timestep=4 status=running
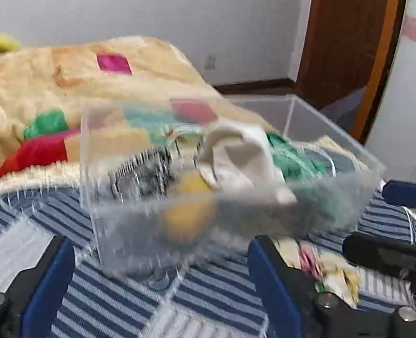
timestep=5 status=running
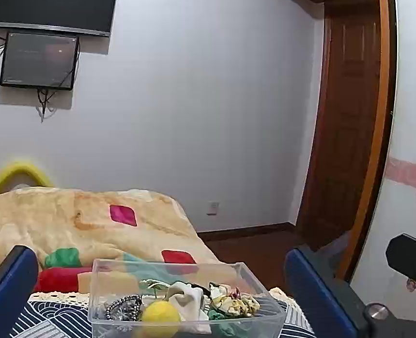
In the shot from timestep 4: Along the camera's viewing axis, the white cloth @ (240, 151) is 232 millimeters out.
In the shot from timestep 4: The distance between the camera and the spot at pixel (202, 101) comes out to 324 millimeters.
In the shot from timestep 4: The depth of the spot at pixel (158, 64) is 778 millimeters.
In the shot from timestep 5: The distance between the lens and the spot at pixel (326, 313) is 85 millimeters.
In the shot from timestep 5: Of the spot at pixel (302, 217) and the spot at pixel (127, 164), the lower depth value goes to the spot at pixel (127, 164).
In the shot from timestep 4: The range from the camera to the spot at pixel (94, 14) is 1285 millimeters.
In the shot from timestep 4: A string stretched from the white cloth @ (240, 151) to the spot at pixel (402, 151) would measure 1295 millimeters.
